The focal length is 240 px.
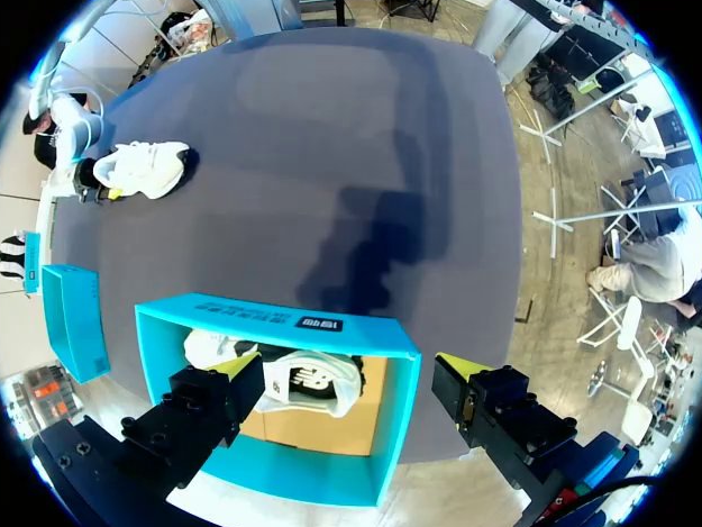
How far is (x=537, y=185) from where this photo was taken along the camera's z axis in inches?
44.17

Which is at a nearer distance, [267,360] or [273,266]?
[267,360]

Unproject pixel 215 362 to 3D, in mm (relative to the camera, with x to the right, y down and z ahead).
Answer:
(-196, 142, 281)

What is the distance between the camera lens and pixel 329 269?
1.181 feet

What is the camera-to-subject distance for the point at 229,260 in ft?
1.187

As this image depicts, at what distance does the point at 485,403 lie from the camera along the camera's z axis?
0.061m

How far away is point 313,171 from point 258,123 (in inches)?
6.15

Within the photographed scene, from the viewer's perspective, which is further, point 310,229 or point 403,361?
point 310,229

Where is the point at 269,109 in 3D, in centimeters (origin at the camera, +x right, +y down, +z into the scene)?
(-15.3, -28.9, 35.8)

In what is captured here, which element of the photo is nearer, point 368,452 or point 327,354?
point 327,354

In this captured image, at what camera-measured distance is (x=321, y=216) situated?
36.0cm

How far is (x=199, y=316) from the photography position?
24.4cm

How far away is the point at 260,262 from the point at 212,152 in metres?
0.241

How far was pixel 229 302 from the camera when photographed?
1.103ft

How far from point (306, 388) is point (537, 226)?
1528mm

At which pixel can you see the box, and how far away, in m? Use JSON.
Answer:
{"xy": [273, 321], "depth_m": 0.275}

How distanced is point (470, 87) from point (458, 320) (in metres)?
0.476

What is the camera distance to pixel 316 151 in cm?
35.9
